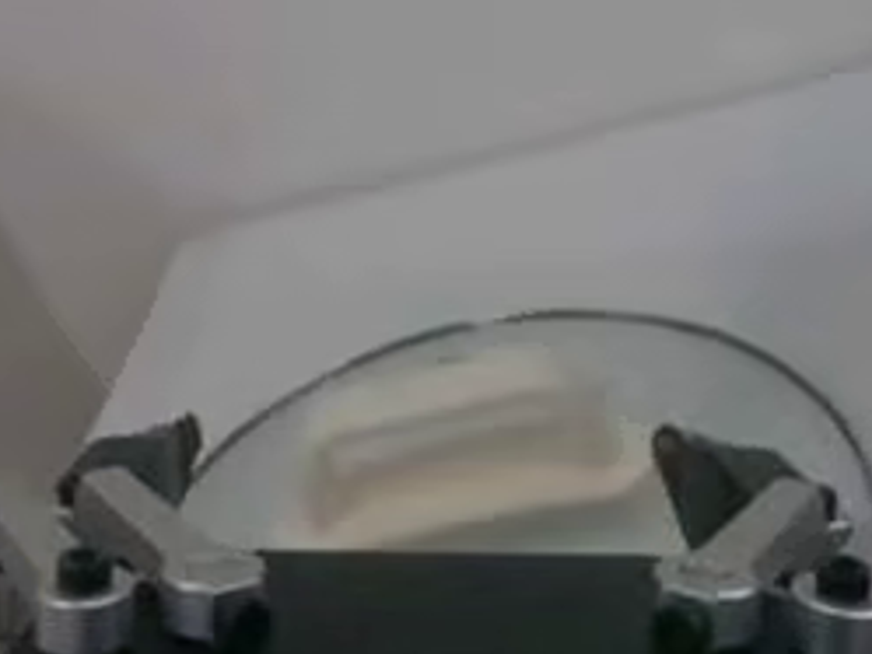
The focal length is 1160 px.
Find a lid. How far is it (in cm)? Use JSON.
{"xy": [471, 442], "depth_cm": 40.3}
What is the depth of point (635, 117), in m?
0.719
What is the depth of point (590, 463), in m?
0.400
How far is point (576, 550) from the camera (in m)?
0.393
